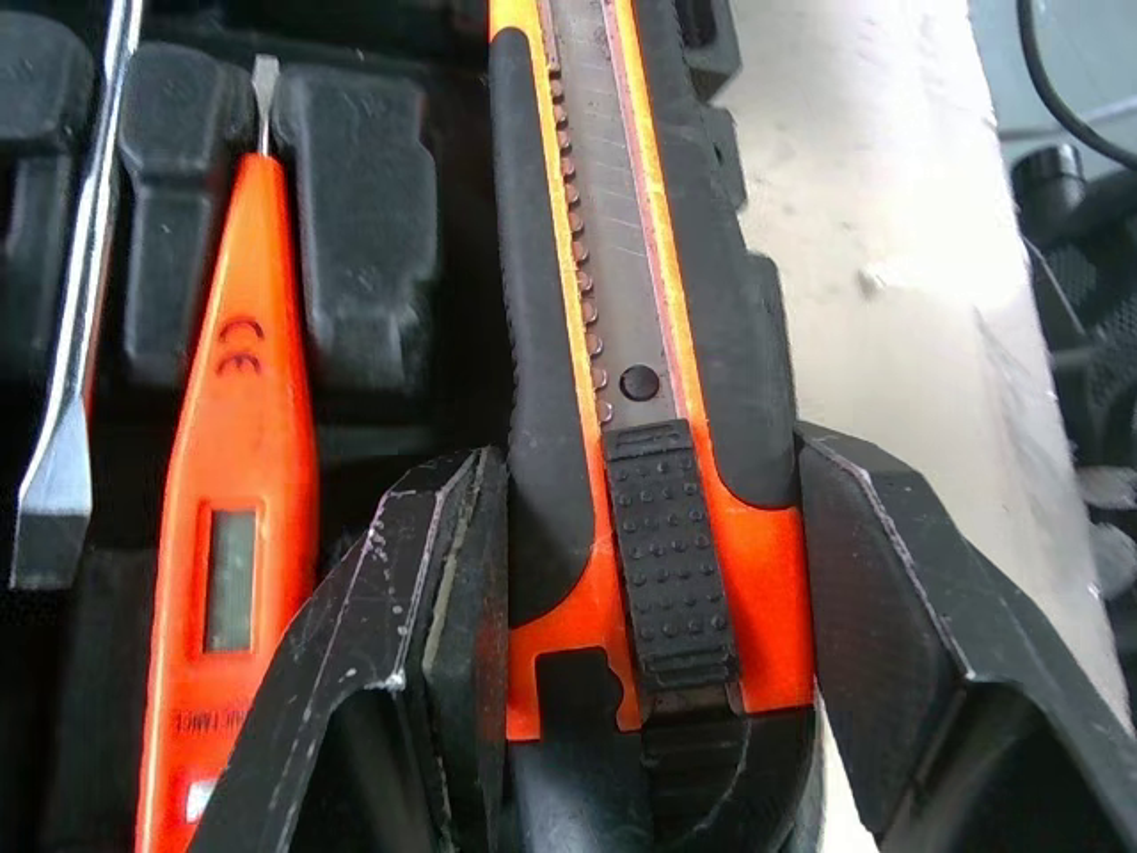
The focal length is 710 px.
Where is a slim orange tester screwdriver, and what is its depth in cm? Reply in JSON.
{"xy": [228, 534], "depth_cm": 8.1}
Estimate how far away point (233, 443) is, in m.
0.085
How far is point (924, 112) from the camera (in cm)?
16.1
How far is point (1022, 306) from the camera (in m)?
0.157
